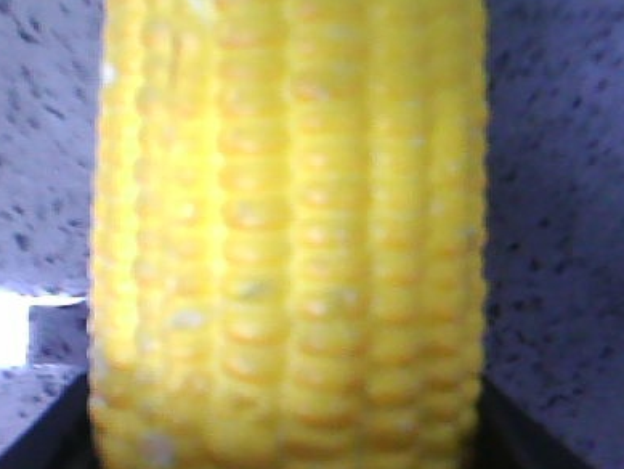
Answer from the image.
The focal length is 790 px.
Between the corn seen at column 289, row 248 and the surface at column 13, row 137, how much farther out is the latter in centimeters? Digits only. 6.6
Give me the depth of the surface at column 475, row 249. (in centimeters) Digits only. 9.0
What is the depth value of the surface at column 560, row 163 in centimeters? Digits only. 15.2
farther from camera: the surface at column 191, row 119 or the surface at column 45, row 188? surface at column 45, row 188
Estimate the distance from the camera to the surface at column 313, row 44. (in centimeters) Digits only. 7.9
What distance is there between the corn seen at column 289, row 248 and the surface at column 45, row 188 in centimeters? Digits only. 8.4
